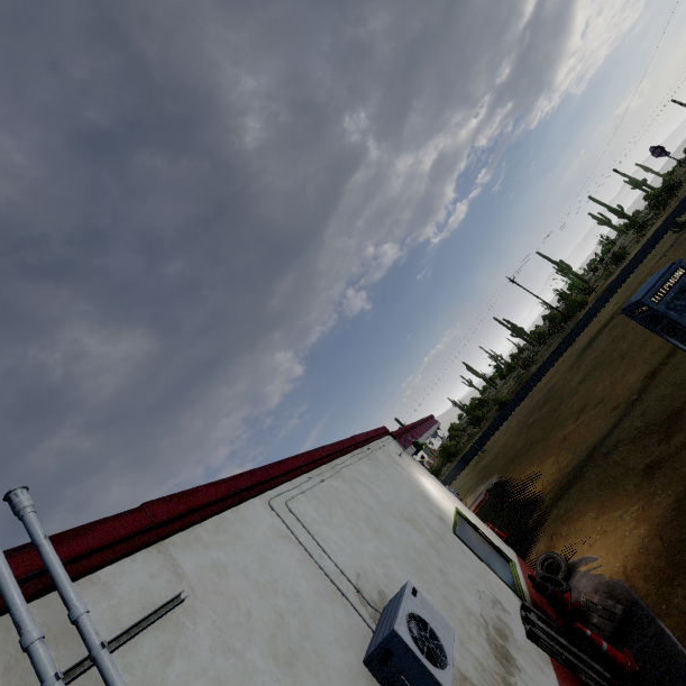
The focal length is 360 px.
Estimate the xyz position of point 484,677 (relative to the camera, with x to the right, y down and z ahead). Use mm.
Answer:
(1456, 3451, 3730)

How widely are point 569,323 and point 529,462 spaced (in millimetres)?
28898

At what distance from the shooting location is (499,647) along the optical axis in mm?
4439

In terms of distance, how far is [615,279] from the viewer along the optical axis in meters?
33.4

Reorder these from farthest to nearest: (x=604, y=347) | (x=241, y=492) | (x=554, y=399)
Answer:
(x=554, y=399)
(x=604, y=347)
(x=241, y=492)

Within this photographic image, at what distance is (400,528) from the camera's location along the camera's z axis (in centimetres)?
536

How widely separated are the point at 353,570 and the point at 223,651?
180 centimetres

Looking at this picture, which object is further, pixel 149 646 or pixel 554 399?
pixel 554 399

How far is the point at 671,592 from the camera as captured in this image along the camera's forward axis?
17.5 feet

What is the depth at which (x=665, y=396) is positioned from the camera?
390 inches

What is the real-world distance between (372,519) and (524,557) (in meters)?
7.96

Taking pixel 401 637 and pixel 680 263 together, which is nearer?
pixel 401 637

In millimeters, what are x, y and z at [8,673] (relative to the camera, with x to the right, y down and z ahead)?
(-1396, 1380, 1514)

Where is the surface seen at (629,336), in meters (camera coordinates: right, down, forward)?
(13.41, -0.29, 16.81)

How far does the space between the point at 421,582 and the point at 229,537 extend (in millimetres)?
2790

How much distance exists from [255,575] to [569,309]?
142 feet

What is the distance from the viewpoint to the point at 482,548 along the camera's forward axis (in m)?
7.41

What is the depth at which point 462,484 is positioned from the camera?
84.0ft

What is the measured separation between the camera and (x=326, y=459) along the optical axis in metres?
5.44

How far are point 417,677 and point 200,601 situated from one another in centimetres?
167

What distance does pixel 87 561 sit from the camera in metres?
2.01

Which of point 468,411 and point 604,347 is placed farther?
point 468,411

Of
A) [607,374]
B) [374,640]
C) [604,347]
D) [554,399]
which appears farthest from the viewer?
[554,399]
